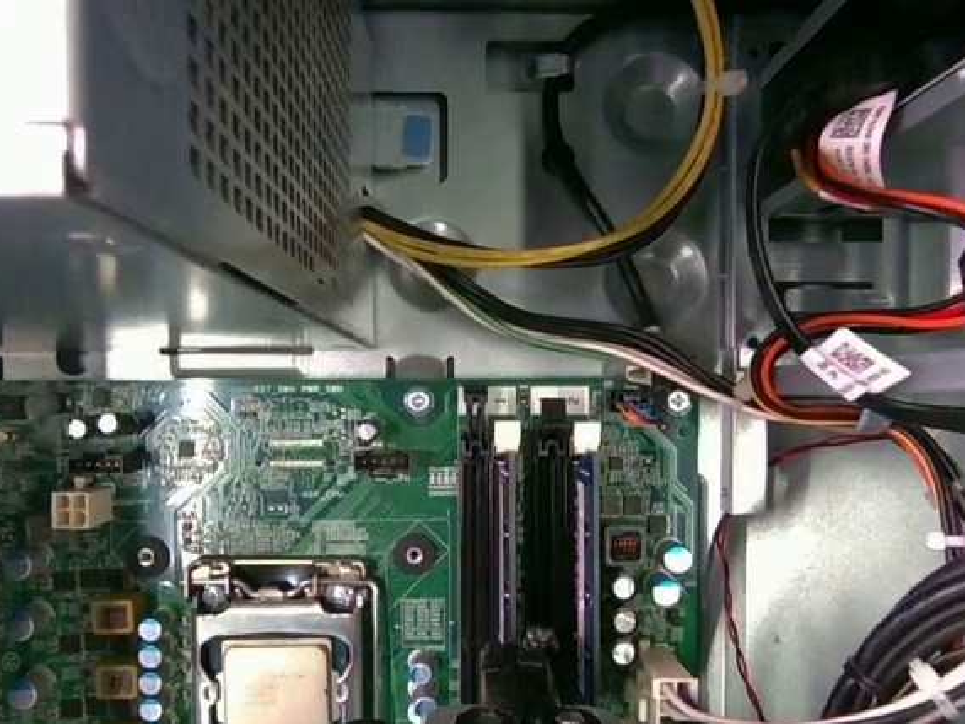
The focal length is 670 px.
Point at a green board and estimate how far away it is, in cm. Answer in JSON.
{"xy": [250, 471], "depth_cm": 18.7}
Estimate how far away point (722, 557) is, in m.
0.196
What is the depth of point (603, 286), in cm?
19.5
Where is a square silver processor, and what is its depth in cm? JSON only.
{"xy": [274, 707], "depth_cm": 18.3}
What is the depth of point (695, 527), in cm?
19.0
